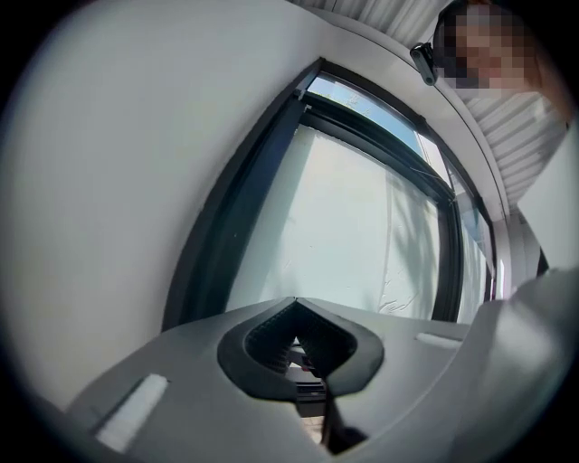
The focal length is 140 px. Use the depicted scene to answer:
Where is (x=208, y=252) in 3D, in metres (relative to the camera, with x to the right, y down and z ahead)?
(-0.141, 0.038, 0.212)

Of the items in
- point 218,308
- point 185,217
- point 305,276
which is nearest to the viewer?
point 185,217

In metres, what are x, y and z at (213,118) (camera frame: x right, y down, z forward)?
(-0.120, -0.175, 0.160)

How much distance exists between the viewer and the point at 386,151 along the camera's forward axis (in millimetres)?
380

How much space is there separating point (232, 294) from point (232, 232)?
0.478 ft

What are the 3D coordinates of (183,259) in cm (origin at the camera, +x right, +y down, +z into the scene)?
(-17.5, 4.8, 18.6)

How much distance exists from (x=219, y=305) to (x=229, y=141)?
1.000ft

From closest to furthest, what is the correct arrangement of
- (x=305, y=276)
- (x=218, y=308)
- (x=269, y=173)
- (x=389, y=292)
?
(x=218, y=308)
(x=269, y=173)
(x=305, y=276)
(x=389, y=292)

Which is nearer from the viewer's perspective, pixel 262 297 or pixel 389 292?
pixel 262 297

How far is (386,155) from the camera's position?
16.54 inches

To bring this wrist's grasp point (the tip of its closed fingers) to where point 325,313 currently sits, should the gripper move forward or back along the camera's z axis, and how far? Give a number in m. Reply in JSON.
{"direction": "back", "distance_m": 0.033}

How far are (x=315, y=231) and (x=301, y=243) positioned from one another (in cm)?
4.9

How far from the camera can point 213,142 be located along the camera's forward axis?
185 mm

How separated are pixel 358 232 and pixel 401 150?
0.367 m

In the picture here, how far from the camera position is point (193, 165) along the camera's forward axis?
0.539 ft

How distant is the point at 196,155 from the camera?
16.4 cm

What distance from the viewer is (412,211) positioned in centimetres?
44.7

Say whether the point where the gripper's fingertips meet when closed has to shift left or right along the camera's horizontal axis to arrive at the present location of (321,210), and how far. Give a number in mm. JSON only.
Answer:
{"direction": "right", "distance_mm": 75}

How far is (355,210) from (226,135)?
0.375 metres

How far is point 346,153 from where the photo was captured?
0.434 meters

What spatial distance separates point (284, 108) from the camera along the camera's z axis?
32.0 cm

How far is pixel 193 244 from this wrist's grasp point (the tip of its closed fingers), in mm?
190

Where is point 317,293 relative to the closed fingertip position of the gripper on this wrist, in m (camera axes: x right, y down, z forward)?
(0.055, 0.098, 0.198)

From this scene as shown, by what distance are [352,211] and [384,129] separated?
339 mm

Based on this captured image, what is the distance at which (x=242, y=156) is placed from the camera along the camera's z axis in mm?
246

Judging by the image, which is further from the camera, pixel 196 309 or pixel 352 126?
pixel 352 126
